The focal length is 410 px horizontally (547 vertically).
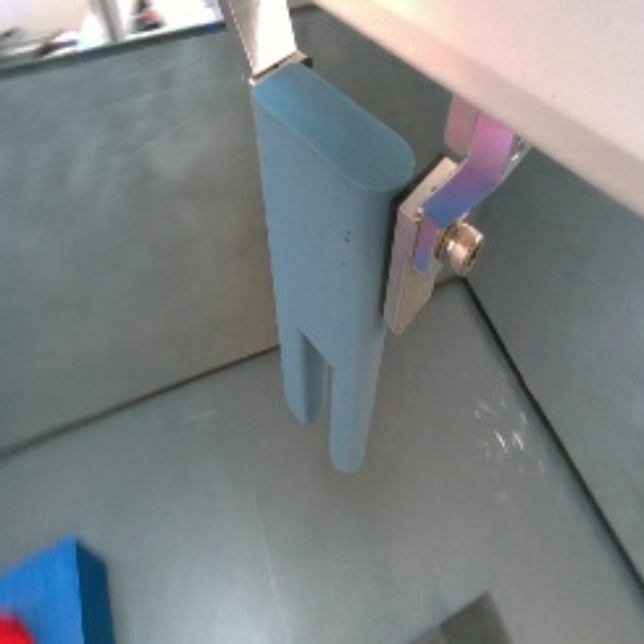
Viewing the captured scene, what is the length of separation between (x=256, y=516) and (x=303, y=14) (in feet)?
1.03

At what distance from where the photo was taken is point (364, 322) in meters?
0.15

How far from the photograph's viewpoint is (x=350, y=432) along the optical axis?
0.654ft

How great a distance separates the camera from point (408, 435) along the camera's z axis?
0.35m

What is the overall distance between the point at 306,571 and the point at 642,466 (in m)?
0.26

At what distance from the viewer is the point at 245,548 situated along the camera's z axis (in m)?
0.31

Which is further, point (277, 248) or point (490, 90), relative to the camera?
point (277, 248)

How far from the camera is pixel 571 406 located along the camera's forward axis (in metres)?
0.34

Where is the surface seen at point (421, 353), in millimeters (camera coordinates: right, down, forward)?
(95, 23, 391)

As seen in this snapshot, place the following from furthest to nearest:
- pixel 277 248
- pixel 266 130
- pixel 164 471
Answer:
pixel 164 471
pixel 277 248
pixel 266 130

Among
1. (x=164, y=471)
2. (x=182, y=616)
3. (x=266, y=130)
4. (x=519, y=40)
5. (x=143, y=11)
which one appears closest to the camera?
(x=519, y=40)

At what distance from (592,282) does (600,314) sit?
0.070 ft

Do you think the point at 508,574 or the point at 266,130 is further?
the point at 508,574

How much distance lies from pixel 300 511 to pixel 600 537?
23.4 cm

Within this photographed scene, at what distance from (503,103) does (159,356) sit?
33.6cm

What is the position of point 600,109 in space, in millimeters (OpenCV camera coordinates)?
(41, -24, 60)

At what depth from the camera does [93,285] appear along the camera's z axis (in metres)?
0.33

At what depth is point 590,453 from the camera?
0.33 metres

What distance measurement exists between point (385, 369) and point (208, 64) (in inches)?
9.81

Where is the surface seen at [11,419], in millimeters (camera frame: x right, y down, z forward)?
(-252, 59, 329)

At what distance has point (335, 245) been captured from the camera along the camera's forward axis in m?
0.13

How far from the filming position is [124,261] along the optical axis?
33.6cm

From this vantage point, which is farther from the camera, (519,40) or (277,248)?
(277,248)
